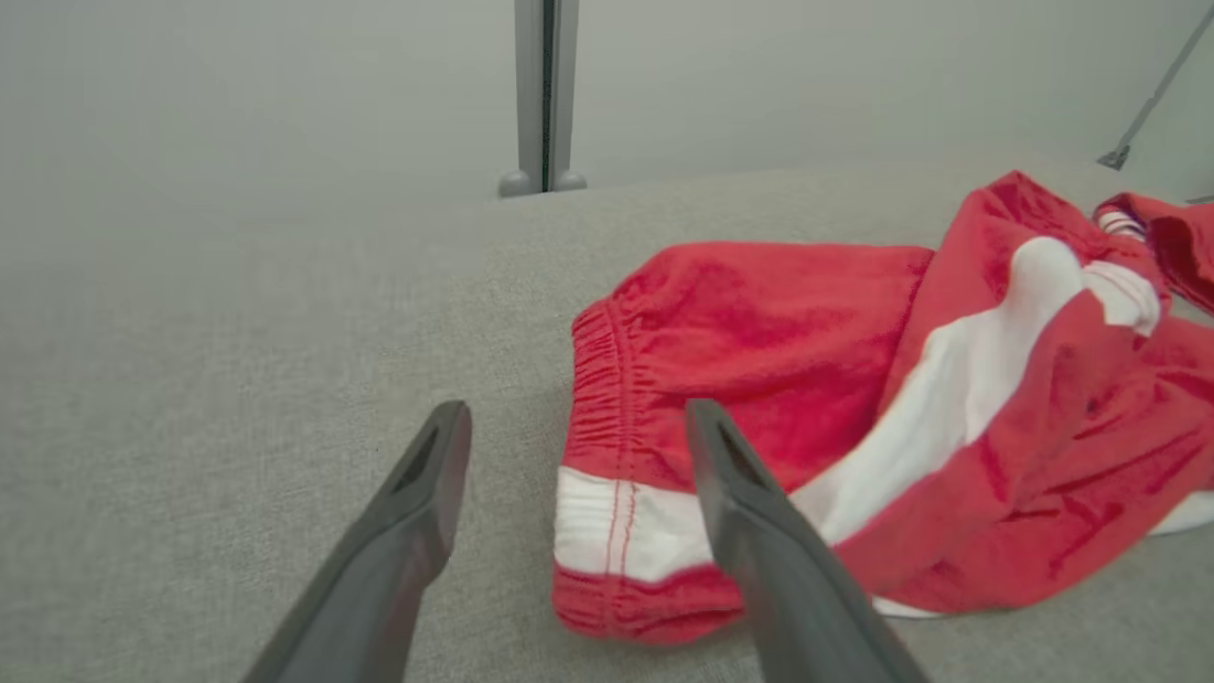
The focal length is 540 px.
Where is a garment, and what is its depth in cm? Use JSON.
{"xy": [999, 422], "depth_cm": 15.1}
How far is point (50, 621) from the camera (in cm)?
14.8
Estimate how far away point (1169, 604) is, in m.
0.172
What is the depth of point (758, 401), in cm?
15.1
